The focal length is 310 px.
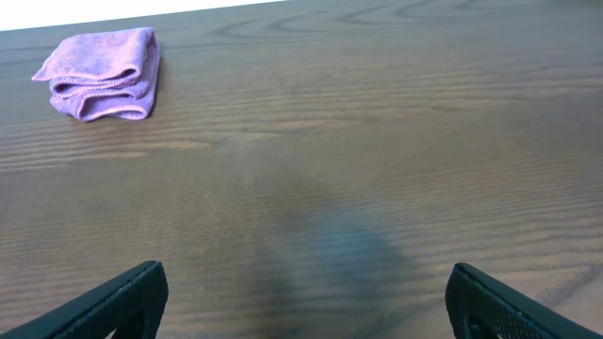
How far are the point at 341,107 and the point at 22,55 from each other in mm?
486

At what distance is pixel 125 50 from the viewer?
365 millimetres

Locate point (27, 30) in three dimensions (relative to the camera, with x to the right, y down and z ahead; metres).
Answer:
(-0.460, -0.233, 0.506)

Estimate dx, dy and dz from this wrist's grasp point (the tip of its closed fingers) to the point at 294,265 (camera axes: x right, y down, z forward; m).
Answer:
(-0.006, 0.036, 0.130)

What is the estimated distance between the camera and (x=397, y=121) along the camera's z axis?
324 millimetres

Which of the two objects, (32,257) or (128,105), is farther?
(128,105)

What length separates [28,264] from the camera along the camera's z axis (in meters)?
0.234

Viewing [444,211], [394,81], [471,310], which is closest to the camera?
[471,310]

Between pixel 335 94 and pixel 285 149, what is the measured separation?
104mm

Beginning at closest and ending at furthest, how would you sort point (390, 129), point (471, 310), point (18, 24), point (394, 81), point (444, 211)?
point (471, 310), point (444, 211), point (390, 129), point (394, 81), point (18, 24)

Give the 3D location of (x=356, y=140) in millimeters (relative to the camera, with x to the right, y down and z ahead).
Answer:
(53, -29, 307)

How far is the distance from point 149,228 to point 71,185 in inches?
4.01

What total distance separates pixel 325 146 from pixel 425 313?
6.58 inches

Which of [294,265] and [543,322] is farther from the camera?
[294,265]

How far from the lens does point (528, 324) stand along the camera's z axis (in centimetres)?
6.2

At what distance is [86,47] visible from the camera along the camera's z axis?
37.4 cm

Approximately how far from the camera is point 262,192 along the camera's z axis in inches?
10.62

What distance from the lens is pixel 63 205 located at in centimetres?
26.8

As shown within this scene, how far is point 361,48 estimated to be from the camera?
42.4 cm

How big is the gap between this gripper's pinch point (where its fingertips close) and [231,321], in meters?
0.135

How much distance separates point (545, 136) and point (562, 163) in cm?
3.6

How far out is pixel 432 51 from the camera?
0.413 metres

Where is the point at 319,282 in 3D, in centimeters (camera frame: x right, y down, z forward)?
(1.1, 8.0, 21.7)

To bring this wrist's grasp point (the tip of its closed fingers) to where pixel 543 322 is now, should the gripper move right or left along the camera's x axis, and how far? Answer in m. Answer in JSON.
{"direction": "right", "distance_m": 0.048}

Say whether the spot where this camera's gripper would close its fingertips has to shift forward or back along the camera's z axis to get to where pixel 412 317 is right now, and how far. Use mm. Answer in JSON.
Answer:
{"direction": "forward", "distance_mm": 104}

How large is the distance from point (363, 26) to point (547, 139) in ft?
0.965

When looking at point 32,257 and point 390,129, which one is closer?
point 32,257
